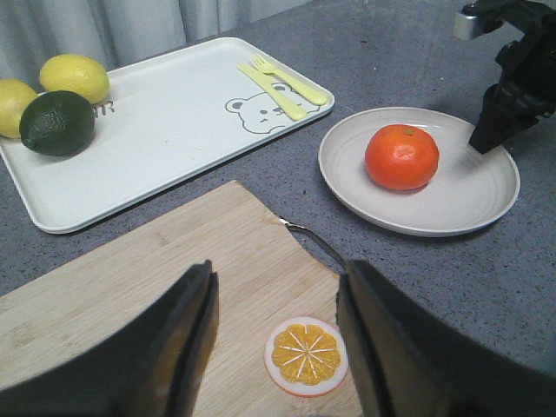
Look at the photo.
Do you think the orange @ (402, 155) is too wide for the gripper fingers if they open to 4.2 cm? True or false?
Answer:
True
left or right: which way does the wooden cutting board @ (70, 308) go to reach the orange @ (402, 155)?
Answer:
right
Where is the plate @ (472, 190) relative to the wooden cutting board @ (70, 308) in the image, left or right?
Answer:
right
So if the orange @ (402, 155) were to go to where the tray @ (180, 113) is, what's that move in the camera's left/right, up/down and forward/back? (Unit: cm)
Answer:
left 25 / up 7 / forward 14
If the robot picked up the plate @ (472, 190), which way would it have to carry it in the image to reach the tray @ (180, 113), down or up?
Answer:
up
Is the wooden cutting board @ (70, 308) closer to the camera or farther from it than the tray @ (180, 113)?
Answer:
closer
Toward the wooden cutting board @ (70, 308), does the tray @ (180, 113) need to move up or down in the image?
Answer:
down
